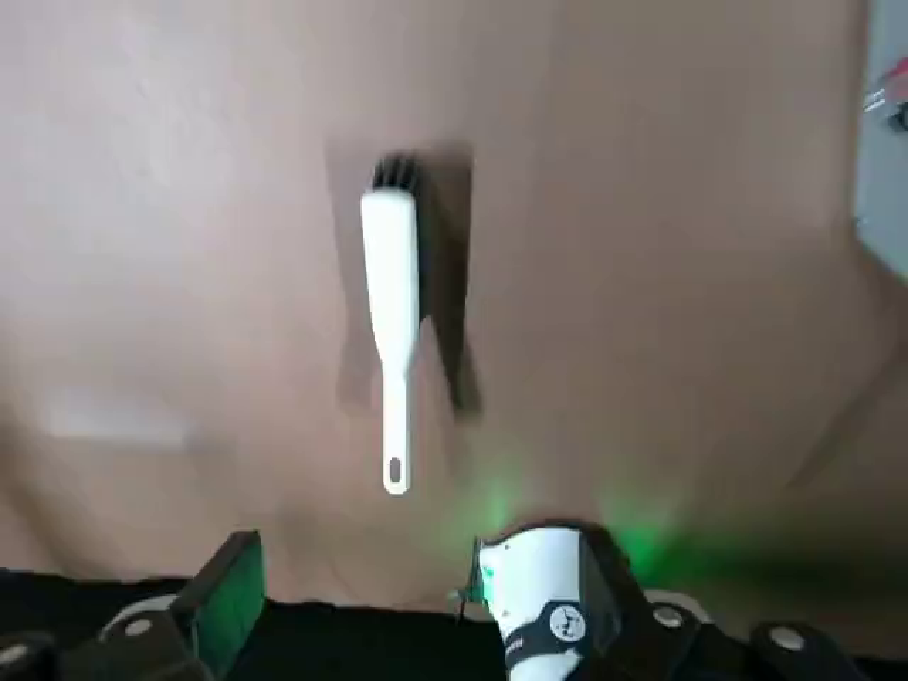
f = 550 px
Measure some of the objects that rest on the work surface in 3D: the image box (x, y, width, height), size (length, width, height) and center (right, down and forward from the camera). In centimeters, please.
1. white brush: [360, 157, 60, 338]; [28.4, 3.9, 7.8]; [-4.6, -0.1, 47.4] cm

